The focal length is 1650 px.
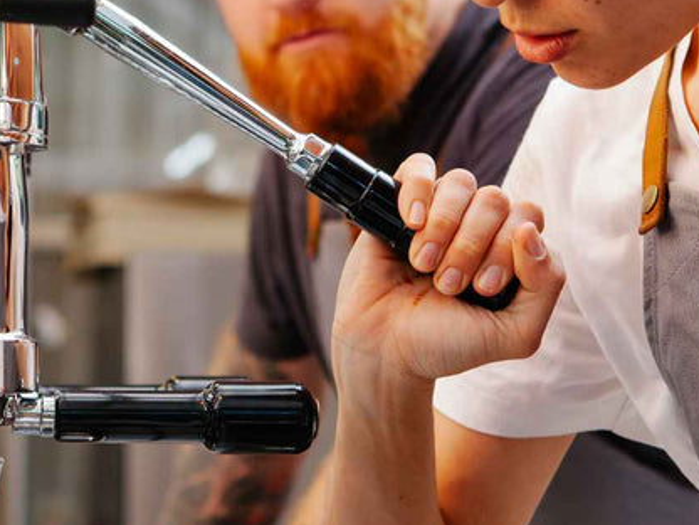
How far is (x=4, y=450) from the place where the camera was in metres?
3.04

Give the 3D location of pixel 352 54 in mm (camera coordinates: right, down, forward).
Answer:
(2, -177, 1423)

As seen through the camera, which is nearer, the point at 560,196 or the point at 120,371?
the point at 560,196

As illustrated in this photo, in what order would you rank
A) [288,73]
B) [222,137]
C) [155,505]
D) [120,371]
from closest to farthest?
[288,73] < [155,505] < [120,371] < [222,137]

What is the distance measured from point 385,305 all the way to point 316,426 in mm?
163

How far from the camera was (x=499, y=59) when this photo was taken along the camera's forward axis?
4.40 feet

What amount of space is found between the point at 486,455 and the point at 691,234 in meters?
0.20

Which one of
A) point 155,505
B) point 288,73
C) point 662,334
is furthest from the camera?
point 155,505

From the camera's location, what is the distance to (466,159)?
1.32m

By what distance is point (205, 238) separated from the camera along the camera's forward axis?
9.44ft

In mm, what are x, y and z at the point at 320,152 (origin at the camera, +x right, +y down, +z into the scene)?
(-13, -50, 748)

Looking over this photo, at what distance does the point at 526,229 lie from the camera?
808 mm

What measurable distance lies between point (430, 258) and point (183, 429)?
0.17m

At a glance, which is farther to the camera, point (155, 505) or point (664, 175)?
point (155, 505)

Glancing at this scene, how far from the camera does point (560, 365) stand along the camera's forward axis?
97cm

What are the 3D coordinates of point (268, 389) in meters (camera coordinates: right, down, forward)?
(-0.03, 0.05, 0.70)

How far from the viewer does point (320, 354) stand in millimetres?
1484

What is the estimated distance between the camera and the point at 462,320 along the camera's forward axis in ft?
2.70

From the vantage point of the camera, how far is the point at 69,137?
13.2ft

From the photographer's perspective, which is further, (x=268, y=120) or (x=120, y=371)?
(x=120, y=371)

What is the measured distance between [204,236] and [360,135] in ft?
4.80

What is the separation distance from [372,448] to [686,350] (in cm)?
17

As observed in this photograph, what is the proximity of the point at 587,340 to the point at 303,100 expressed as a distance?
0.53 m
